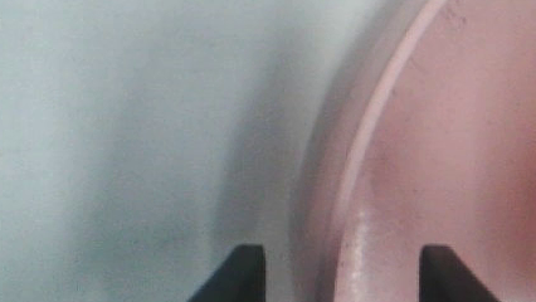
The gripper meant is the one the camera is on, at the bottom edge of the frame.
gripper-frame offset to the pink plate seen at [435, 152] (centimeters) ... right 2, then up 1, then forward 5
